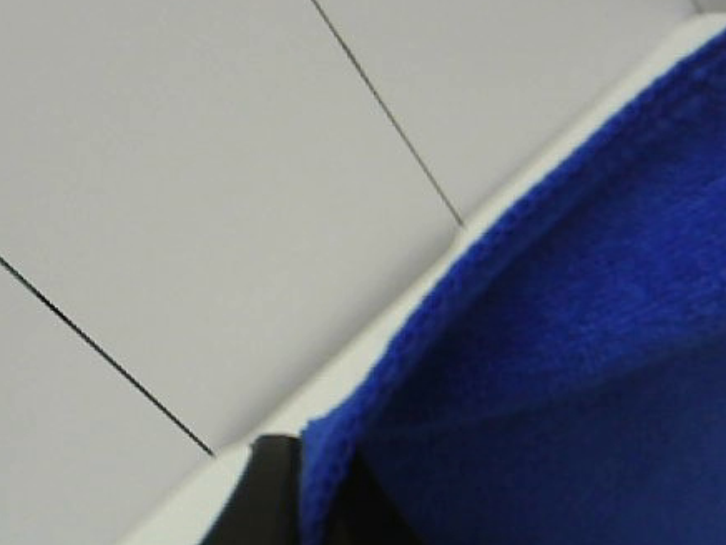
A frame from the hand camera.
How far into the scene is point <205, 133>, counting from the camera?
Roughly 795 mm from the viewpoint.

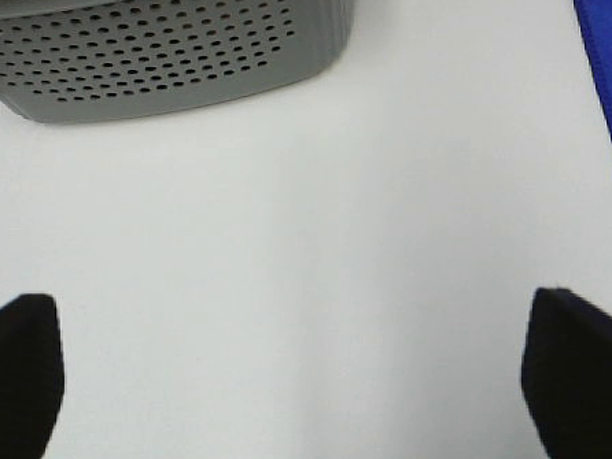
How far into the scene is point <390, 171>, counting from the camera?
Roughly 392 mm from the viewpoint.

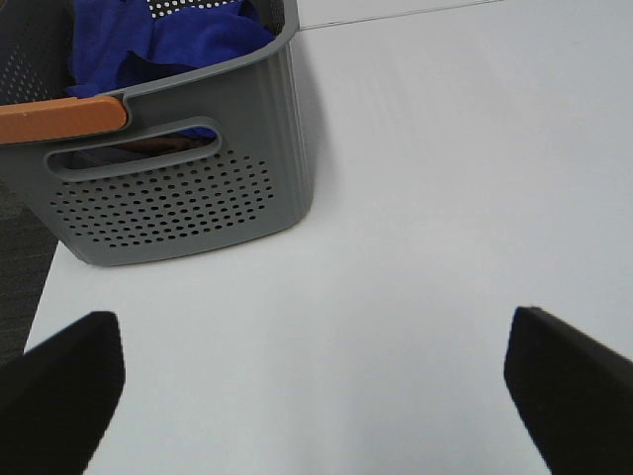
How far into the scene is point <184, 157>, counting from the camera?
Roughly 353 mm from the viewpoint.

